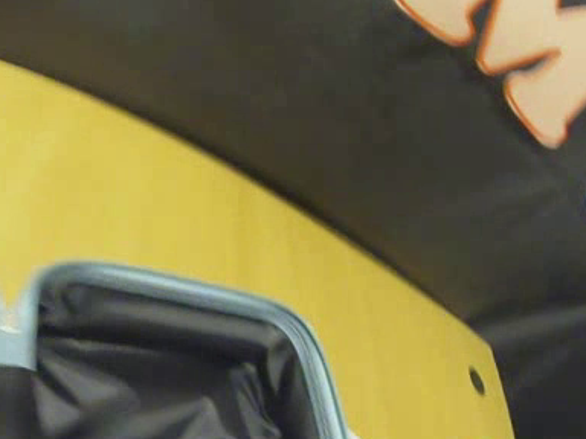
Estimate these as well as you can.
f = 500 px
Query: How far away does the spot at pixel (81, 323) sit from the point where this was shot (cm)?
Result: Approximately 26.1 centimetres.
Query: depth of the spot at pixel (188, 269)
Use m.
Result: Approximately 0.434 metres.
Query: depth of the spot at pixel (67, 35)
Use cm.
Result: Approximately 47.7 centimetres.
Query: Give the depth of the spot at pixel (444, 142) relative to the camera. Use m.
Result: Approximately 0.593 metres.
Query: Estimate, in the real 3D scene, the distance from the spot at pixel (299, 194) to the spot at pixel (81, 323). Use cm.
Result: Approximately 42.2 centimetres.
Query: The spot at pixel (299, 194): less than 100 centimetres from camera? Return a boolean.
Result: True
